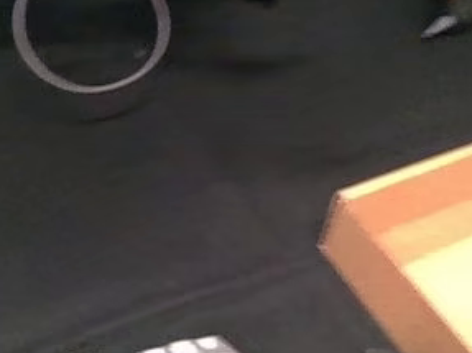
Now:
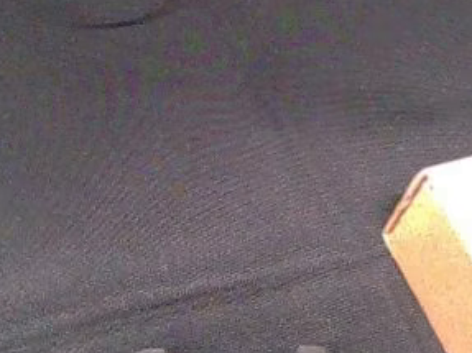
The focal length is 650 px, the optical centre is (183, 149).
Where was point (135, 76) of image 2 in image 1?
[124, 154]
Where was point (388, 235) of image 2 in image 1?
[322, 245]
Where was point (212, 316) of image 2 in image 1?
[207, 314]
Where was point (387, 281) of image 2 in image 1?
[327, 277]
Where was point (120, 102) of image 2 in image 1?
[116, 174]
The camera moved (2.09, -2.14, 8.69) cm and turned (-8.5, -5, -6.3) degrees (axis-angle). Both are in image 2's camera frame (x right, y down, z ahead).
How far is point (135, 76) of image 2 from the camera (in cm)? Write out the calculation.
In image 1: (124, 154)
Lens distortion: small
With the camera's turn undone = (124, 154) rotated by (8.5, 5, 6.3) degrees = (186, 54)
Shift in x = 186 − 135 = 51 px
Pixels from centre = 186 − 183 = 3 px
Depth = (focal length × move right − pixels from centre × move ahead) ÷ shift = (650 × 2.09 − 3 × 8.69) ÷ 51 = (1358.5 − 26.07) ÷ 51 = 1332.43 ÷ 51 = 26.1 cm
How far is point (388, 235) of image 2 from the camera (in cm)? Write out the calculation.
In image 1: (322, 245)
Lens distortion: small
With the camera's turn undone = (322, 245) rotated by (8.5, 5, 6.3) degrees = (374, 167)
Shift in y = 167 − 235 = -68 px
Pixels from centre = 167 − 149 = 18 px
Depth = (focal length × move down − pixels from centre × move ahead) ÷ shift = (650 × (-2.14) − 18 × 8.69) ÷ (-68) = (-1391 − 156.42) ÷ (-68) = -1547.42 ÷ (-68) = 22.8 cm
